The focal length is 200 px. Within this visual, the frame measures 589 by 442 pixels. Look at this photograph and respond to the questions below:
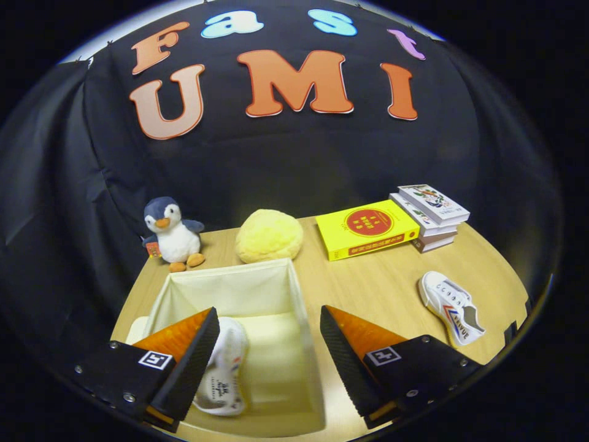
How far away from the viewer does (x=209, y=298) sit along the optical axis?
0.957 feet

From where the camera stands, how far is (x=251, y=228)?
457 mm

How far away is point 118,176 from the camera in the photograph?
598mm

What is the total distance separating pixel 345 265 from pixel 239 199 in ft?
1.519

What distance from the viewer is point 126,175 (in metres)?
0.612

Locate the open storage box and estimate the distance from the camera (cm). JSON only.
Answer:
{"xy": [236, 288], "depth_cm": 28.3}

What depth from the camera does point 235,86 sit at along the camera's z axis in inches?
18.83

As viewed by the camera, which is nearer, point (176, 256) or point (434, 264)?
point (434, 264)

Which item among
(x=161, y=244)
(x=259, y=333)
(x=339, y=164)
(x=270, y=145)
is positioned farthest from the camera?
(x=339, y=164)

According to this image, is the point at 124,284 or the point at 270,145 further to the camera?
the point at 124,284

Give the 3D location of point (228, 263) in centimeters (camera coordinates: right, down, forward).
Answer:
(-18.2, 13.7, 52.6)

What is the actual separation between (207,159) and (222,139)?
0.331ft

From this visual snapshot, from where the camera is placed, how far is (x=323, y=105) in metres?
0.549

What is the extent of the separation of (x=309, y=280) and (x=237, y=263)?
218mm

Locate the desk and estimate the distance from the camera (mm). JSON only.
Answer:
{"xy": [359, 282], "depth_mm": 417}

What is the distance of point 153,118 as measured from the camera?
1.648 feet

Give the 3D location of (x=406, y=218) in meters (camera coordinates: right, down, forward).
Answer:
(0.321, -0.012, 0.511)

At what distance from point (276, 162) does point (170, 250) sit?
1.516 feet

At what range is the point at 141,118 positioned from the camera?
0.491m
